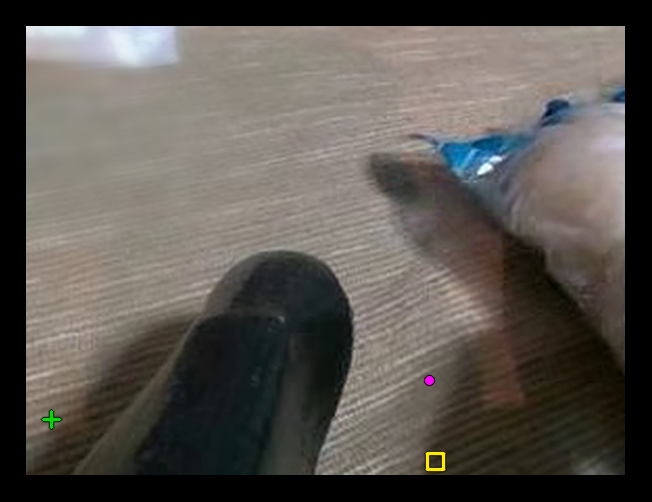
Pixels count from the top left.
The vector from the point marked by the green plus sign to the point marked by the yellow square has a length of 5 cm.
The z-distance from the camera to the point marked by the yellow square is 11 cm.
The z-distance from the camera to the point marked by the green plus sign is 11 cm.
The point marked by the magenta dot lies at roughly 12 cm from the camera.
